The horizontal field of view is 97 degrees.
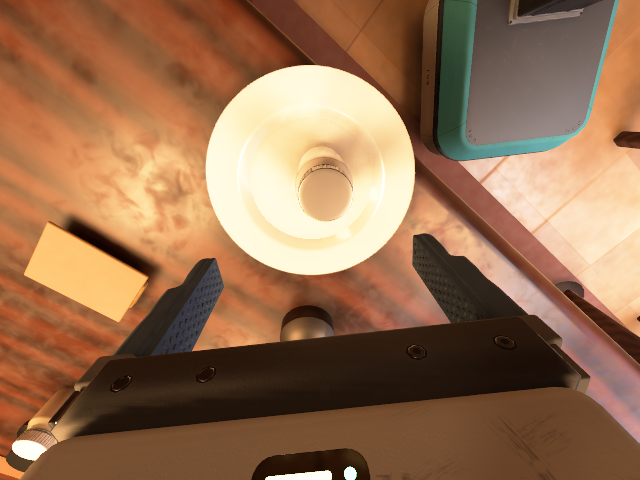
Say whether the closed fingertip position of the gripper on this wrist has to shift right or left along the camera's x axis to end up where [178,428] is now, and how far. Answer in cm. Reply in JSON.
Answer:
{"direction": "left", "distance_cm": 2.6}

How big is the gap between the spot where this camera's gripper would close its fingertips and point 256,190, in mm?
235

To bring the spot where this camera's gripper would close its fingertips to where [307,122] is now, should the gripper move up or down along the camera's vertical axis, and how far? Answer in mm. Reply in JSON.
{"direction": "up", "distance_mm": 152}

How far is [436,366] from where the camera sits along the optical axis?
6.3 cm

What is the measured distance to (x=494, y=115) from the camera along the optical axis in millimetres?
800

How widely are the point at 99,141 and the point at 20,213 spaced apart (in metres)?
0.16

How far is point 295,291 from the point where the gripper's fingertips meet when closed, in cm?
28.8

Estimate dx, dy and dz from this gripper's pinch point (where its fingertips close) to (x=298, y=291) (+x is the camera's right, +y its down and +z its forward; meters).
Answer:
(-0.031, 0.068, 0.277)

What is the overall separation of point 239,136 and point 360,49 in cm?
84.6

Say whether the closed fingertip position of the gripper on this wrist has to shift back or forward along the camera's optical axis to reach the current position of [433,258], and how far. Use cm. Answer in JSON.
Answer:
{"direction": "back", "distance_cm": 3.1}

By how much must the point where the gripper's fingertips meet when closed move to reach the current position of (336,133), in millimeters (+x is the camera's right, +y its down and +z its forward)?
(22, -141, 181)

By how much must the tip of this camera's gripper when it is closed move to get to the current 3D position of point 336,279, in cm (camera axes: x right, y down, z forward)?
(2.8, 4.8, 27.0)

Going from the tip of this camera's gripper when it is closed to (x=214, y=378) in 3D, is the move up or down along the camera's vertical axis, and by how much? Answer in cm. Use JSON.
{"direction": "down", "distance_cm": 2.0}

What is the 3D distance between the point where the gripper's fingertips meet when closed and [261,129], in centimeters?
23.2

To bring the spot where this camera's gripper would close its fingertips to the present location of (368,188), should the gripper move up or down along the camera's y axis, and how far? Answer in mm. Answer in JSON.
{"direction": "up", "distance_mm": 80}

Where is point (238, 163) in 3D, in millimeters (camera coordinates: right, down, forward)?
(-99, -93, 346)

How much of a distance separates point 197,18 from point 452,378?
0.39 m

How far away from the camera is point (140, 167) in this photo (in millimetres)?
359

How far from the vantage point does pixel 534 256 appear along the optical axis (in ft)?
4.23

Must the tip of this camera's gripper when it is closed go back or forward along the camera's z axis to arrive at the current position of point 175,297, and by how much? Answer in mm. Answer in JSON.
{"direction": "back", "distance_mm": 39}
